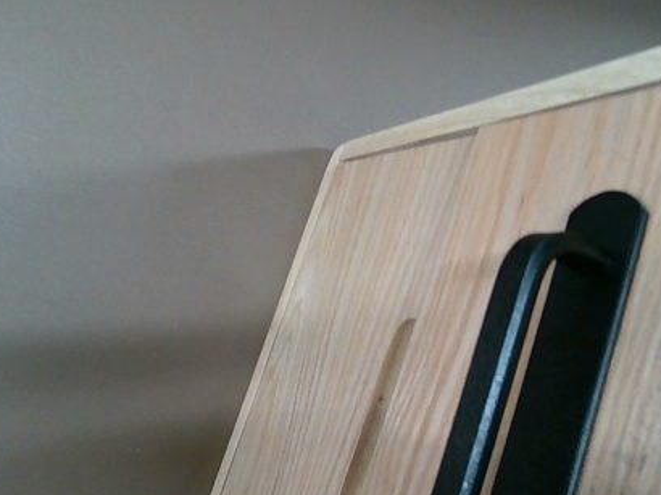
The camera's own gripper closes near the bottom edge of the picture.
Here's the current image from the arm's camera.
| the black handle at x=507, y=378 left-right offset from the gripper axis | 6.1 centimeters right |
